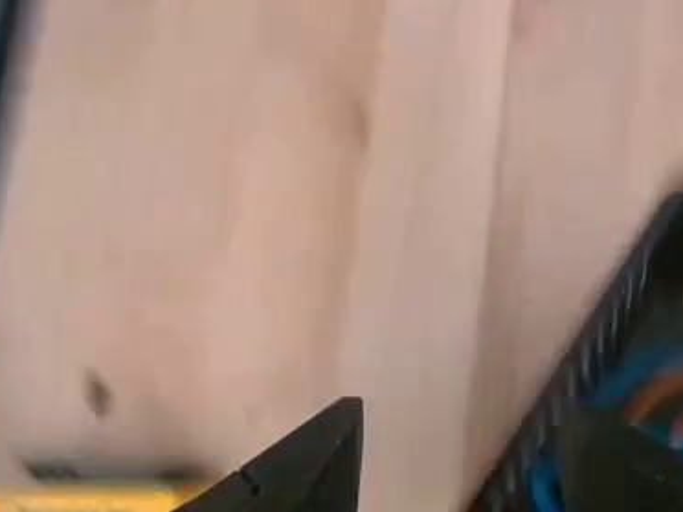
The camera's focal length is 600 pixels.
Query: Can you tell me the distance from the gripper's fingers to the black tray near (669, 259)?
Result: The gap is 11.3 cm.
